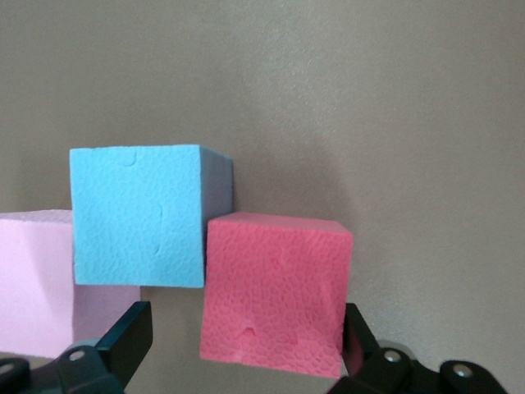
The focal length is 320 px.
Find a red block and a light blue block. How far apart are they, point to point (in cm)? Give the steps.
Red block: pixel (275, 290), depth ≈ 13.1 cm
Light blue block: pixel (139, 215), depth ≈ 13.4 cm
Offset across the image ≈ 6.5 cm
Depth offset = 13.4 - 13.1 = 0.3 cm
Distance = sqrt(offset across the image^2 + depth offset^2) = sqrt(6.5^2 + 0.3^2) = 6.5 cm
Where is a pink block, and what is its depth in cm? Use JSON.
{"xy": [37, 278], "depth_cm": 14.4}
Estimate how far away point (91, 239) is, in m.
0.137
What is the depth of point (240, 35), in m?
0.185
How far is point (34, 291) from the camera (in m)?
0.144
